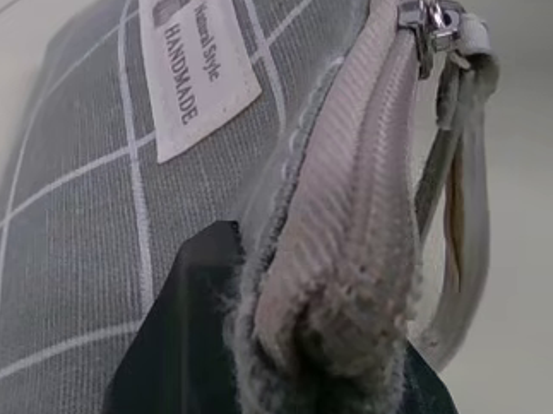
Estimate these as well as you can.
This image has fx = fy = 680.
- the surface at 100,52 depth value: 0.17 m
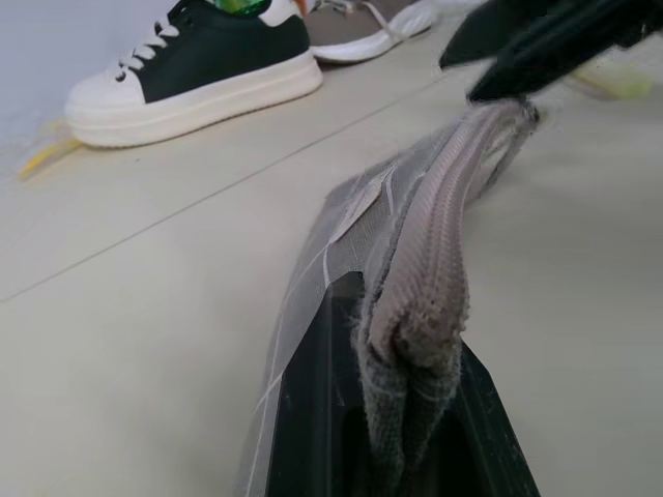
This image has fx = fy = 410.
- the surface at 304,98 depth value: 0.44 m
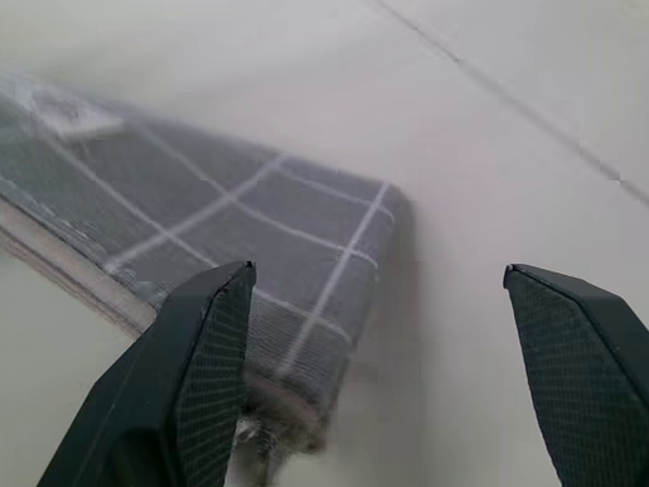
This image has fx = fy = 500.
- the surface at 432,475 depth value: 0.13 m
